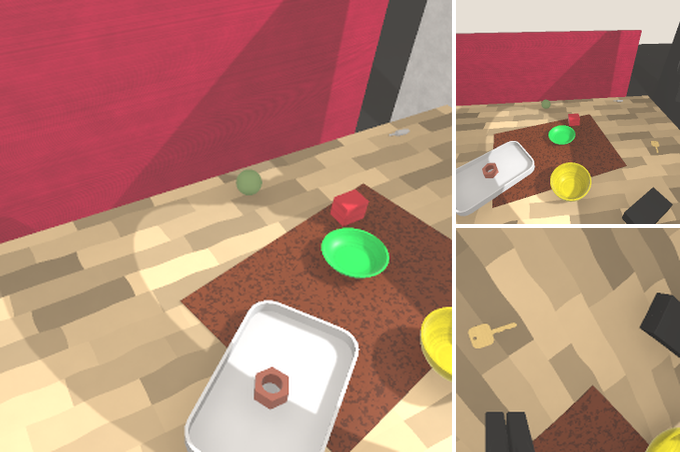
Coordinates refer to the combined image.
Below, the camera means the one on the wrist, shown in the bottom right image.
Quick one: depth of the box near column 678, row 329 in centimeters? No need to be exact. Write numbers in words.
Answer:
Thirty-two centimetres
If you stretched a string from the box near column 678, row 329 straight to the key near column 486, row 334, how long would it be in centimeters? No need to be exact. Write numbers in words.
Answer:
Twenty-four centimetres
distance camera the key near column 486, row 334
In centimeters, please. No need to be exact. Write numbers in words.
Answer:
Twenty-eight centimetres
